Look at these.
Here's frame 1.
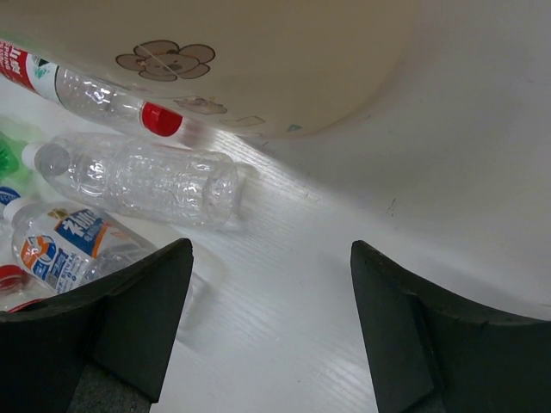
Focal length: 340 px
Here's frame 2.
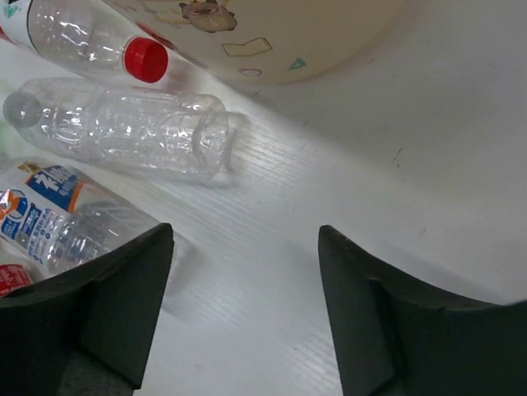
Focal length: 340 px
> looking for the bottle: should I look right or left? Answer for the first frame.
left
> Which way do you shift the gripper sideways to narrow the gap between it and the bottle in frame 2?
left
